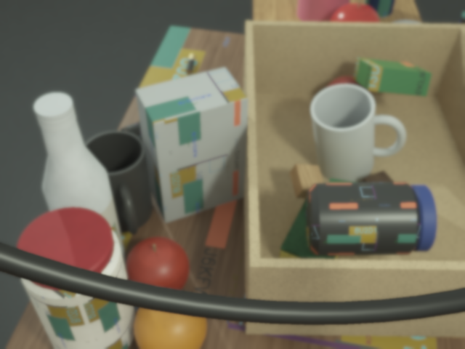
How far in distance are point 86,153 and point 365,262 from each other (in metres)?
0.26

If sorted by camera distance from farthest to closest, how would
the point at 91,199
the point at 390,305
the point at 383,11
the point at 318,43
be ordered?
the point at 383,11 → the point at 318,43 → the point at 91,199 → the point at 390,305

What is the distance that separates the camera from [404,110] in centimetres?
80.0

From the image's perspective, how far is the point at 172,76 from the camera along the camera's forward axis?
33.79 inches

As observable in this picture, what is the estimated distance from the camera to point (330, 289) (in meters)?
0.49

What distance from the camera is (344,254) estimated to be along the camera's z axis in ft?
1.72

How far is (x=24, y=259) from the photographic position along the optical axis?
0.689 ft

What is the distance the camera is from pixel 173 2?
228.9 cm

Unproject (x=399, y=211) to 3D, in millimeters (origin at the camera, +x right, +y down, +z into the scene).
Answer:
(153, 34, 501)

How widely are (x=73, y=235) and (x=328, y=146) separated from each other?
0.32 meters

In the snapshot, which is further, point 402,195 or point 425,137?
point 425,137

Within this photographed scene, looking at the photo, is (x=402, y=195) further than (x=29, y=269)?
Yes

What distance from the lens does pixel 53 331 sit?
1.582 feet

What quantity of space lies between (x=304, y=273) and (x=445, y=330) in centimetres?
18.1

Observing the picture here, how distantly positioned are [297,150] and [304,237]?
175mm

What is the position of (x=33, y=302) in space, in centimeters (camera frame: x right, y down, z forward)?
(-16.8, 10.9, 46.1)

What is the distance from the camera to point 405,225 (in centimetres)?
50.0
